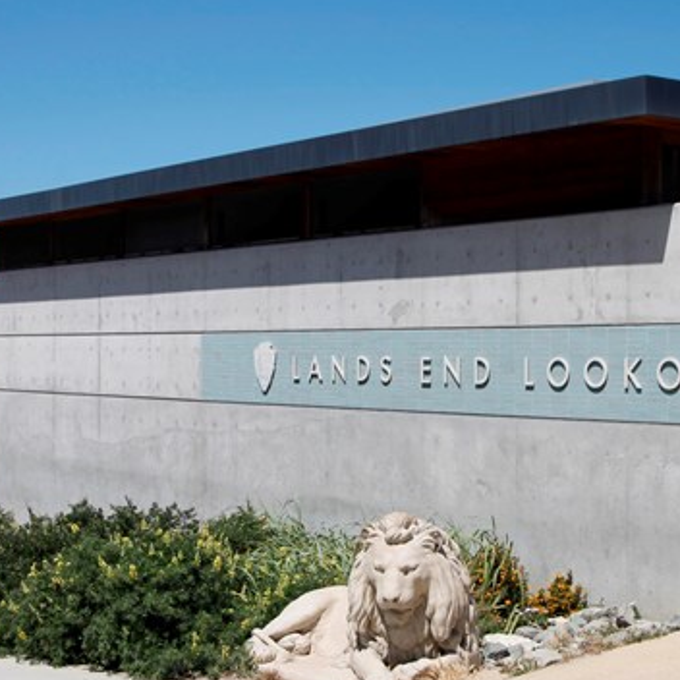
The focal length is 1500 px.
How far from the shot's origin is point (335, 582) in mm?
14258

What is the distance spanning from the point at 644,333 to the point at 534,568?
2672 millimetres

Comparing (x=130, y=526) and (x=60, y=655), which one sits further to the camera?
(x=130, y=526)

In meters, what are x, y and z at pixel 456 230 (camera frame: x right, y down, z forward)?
(1.22, -1.14, 15.70)

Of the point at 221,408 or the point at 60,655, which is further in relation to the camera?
the point at 221,408

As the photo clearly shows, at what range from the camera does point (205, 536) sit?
15371mm

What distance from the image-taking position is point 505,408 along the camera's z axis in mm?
14961

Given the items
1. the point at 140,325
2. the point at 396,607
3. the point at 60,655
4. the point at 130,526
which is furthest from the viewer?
the point at 140,325

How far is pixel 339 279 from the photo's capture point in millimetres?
17264

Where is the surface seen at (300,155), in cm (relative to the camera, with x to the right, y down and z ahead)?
(-45, -211, 1724)

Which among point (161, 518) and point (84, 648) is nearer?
point (84, 648)

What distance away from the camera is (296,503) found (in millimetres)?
17929

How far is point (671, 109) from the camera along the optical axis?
42.0 ft

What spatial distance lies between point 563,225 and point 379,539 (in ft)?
14.5

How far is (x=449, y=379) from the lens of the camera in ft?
51.4

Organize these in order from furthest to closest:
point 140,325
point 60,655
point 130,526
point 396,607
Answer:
1. point 140,325
2. point 130,526
3. point 60,655
4. point 396,607

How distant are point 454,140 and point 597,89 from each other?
222 cm

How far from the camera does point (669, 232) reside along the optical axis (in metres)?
13.3

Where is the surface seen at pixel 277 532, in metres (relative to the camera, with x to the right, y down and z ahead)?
(-0.72, 2.20, 17.24)

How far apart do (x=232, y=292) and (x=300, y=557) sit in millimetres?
4701

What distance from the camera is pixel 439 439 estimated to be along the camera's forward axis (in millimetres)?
15765

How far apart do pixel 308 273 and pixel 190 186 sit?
248 cm

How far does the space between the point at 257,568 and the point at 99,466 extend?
7.54 metres
